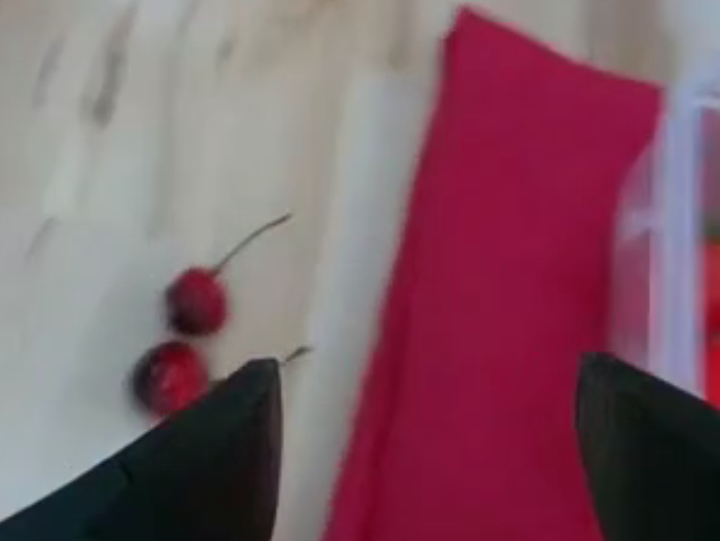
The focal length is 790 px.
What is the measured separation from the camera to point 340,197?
274 millimetres

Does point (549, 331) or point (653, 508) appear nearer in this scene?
point (653, 508)

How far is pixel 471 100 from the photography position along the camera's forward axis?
285 millimetres

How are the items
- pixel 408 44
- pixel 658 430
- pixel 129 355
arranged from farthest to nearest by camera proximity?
pixel 408 44
pixel 129 355
pixel 658 430

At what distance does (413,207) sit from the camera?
27.5 centimetres

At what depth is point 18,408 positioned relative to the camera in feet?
0.744

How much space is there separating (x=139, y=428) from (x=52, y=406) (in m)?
0.026

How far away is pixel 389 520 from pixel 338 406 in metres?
0.039

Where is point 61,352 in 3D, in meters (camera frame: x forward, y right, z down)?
(0.235, -0.090, 0.025)

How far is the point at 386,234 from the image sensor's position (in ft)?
0.898

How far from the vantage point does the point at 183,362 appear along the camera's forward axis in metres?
0.226

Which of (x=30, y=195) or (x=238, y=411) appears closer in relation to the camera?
(x=238, y=411)

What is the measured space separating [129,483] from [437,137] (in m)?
0.228

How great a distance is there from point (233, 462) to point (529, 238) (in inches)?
8.29

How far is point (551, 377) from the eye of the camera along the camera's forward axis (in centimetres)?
26.2

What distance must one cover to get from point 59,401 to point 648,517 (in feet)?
0.616

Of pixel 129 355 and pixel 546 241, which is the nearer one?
pixel 129 355

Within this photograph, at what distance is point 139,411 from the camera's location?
0.235 metres

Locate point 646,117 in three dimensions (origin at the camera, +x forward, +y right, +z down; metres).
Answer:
(0.304, 0.111, -0.059)

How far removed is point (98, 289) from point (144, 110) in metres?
0.066

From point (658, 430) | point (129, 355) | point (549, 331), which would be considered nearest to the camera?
point (658, 430)

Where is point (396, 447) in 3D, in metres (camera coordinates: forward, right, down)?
(0.238, 0.011, 0.053)

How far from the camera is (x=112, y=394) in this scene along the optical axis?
23.4 centimetres
